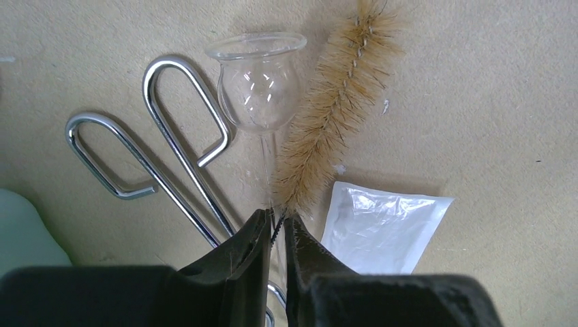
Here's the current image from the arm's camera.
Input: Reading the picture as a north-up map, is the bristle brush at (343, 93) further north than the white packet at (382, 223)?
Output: yes
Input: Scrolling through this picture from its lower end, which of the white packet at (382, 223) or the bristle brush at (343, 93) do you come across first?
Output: the white packet
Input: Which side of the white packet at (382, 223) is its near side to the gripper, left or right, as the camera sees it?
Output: left
